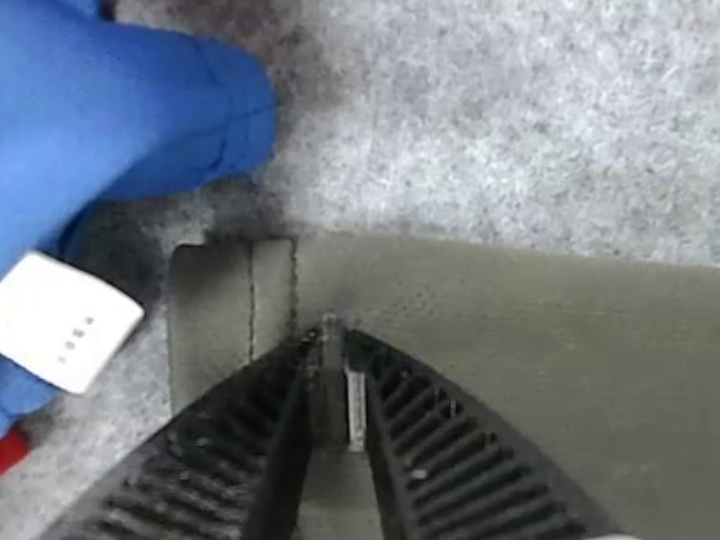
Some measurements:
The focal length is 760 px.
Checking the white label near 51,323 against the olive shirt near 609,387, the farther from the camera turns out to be the olive shirt.
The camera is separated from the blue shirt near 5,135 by 8.1 cm.
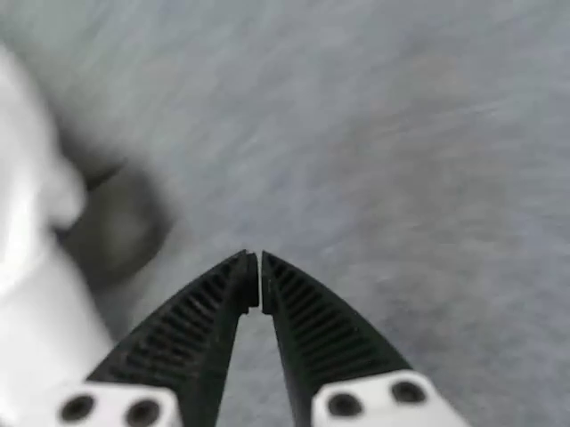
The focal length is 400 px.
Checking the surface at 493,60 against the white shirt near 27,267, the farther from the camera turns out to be the surface at 493,60.
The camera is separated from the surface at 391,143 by 24.4 cm.
